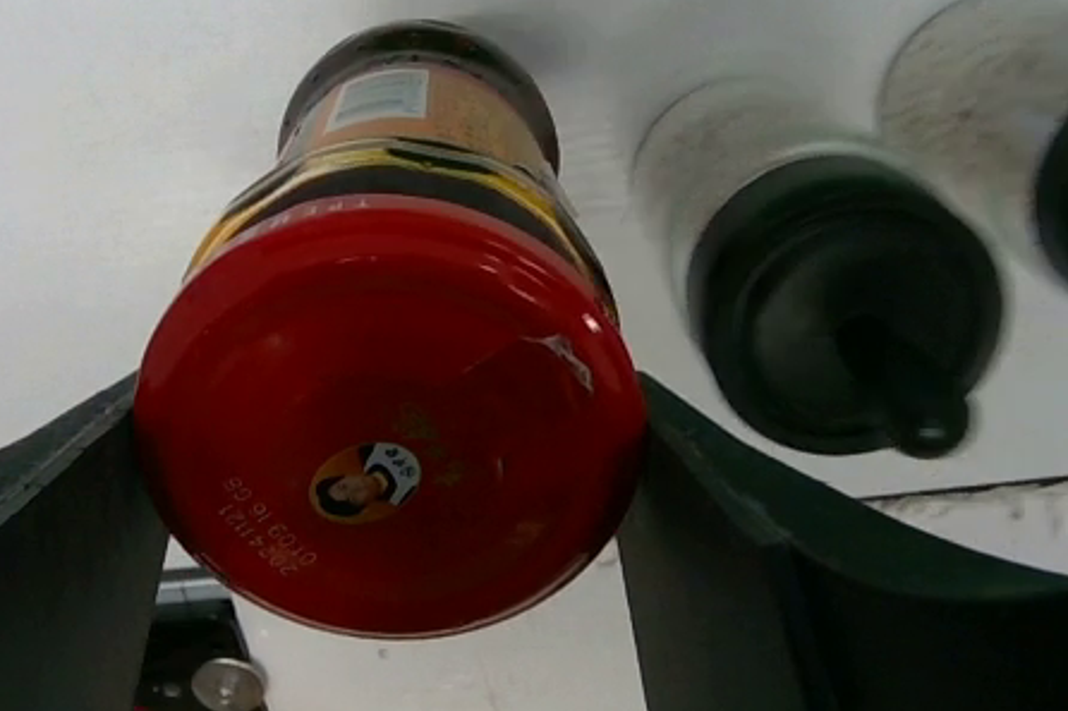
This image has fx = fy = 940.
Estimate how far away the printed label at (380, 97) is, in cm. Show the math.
Actual size: about 1.6 cm
Opposite edges: (336, 104), (426, 90)
Apparent size = sqrt((426 - 336)^2 + (104 - 90)^2) = 91 px
Distance = focal length * actual size / apparent size = 940 * 1.6 / 91 = 16.5 cm
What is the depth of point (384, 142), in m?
0.14
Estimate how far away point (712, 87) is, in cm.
27.9
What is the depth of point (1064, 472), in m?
0.33
